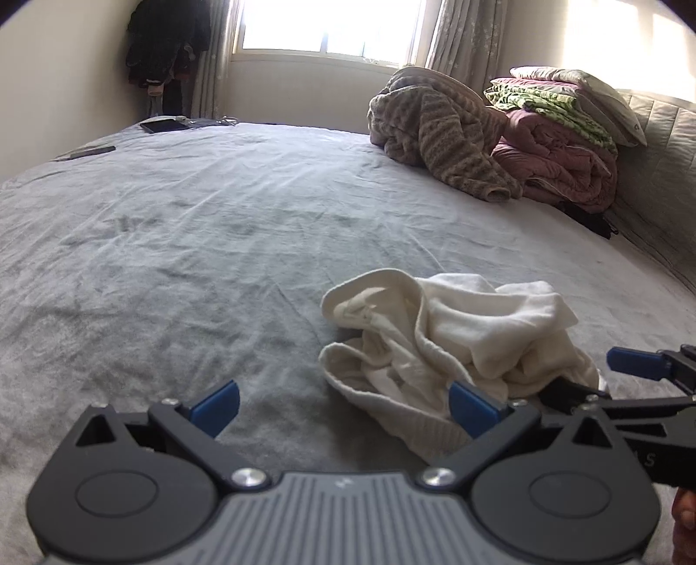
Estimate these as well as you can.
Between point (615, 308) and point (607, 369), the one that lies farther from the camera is point (615, 308).
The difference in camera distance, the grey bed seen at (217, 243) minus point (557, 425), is 0.23 m.
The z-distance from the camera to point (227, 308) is 0.23 m.
